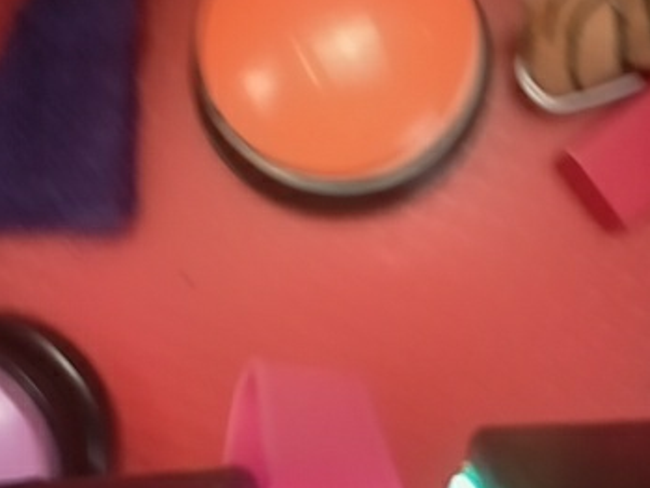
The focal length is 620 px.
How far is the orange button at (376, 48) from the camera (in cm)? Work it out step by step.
Real span ≈ 7.3 cm
Edges: (196, 48), (485, 48)
Span in pixels = 485 − 196 = 289 px
Distance = focal length × real span / span in pixels = 620 × 7.3 / 289 = 15.7 cm
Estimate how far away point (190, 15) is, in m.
0.185
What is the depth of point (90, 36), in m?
0.175
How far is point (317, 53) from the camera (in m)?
0.151
